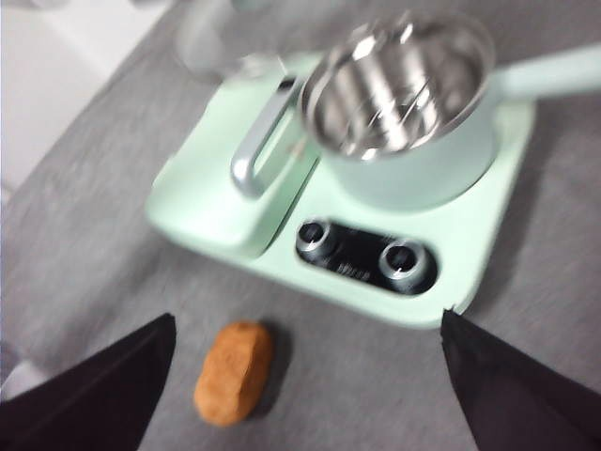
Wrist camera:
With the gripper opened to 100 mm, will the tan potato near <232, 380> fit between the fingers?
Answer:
Yep.
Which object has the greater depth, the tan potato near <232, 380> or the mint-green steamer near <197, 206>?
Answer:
The mint-green steamer.
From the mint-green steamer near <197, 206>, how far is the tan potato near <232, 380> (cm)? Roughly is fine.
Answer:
17 cm.
